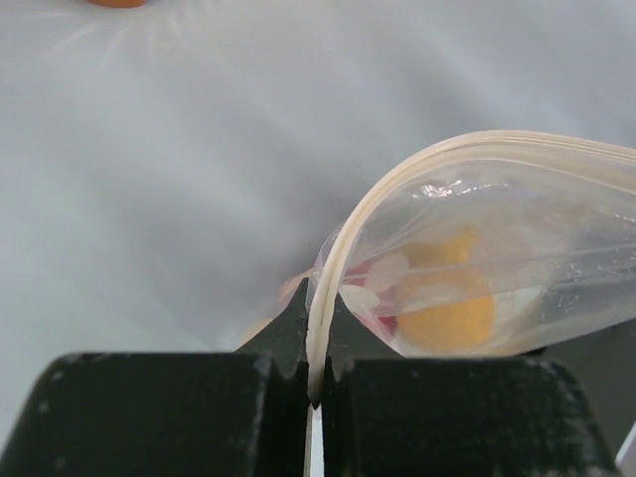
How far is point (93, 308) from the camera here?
0.283 meters

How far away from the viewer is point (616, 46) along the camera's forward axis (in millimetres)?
414

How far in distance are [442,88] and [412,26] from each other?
0.065 meters

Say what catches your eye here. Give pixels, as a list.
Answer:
- bag [517,229]

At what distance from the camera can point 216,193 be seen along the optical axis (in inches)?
12.24

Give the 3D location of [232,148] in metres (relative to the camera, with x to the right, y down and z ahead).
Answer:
(-0.070, -0.071, 0.317)

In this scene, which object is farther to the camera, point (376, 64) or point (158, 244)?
point (376, 64)

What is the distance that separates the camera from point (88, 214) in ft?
0.948

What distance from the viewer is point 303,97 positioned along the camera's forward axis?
33.5 cm

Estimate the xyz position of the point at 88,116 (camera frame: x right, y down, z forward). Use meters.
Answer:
(-0.175, -0.091, 0.296)

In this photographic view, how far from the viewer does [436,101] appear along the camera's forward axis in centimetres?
36.1

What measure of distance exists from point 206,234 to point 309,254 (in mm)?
84

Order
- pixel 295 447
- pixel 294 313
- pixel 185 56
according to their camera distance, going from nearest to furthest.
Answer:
pixel 295 447 < pixel 294 313 < pixel 185 56

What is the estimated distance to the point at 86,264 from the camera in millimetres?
285

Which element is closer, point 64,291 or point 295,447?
point 295,447

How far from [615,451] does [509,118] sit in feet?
1.088

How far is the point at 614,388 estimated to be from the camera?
36.4 centimetres

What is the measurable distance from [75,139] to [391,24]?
0.946ft
